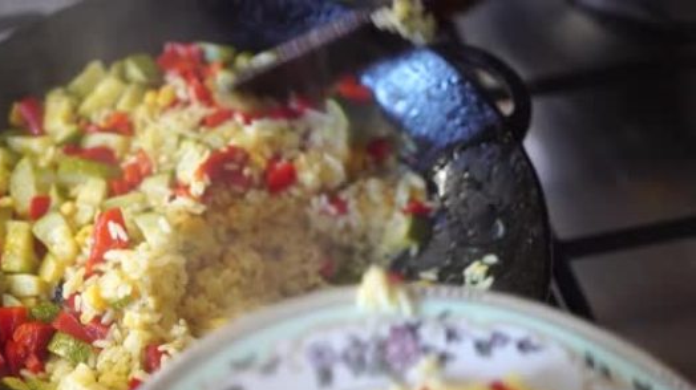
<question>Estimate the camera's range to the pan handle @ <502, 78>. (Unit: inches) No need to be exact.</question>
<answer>32 in</answer>
